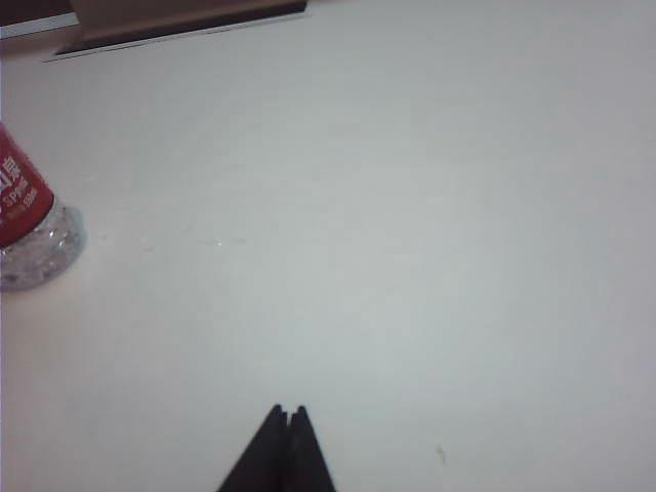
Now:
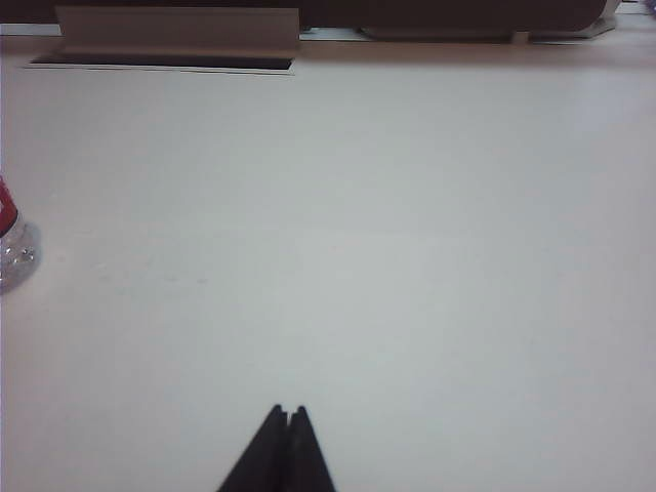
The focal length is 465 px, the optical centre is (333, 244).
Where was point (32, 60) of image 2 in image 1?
[56, 52]
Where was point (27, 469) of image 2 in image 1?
[93, 441]
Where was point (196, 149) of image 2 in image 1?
[220, 109]
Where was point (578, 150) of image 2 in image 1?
[638, 36]
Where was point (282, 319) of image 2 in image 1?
[325, 266]
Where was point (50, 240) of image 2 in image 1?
[92, 221]
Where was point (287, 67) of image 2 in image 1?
[303, 8]
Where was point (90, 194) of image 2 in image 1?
[124, 171]
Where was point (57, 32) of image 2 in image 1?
[74, 20]
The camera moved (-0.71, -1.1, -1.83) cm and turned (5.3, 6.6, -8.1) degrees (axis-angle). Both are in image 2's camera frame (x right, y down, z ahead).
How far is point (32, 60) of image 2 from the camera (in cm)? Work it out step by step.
Same point in image 1: (56, 52)
Lens distortion: small
Corrected for the turn = (56, 52) rotated by (-5.3, -6.6, 8.1) degrees = (20, 47)
Shift in y = 47 − 60 = -13 px
Pixels from centre = 47 − 244 = -197 px
Depth = (focal length × move down − pixels from centre × move ahead) ÷ shift = (465 × (-1.1) − (-197) × (-1.83)) ÷ (-13) = (-511.5 − 360.51) ÷ (-13) = -872.01 ÷ (-13) = 67.1 cm
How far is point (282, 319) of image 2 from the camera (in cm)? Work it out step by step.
Same point in image 1: (325, 266)
Lens distortion: small
Corrected for the turn = (325, 266) rotated by (-5.3, -6.6, 8.1) degrees = (265, 305)
Shift in x = 265 − 282 = -17 px
Pixels from centre = 265 − 333 = -68 px
Depth = (focal length × move right − pixels from centre × move ahead) ÷ shift = (465 × (-0.71) − (-68) × (-1.83)) ÷ (-17) = (-330.15 − 124.44) ÷ (-17) = -454.59 ÷ (-17) = 26.7 cm
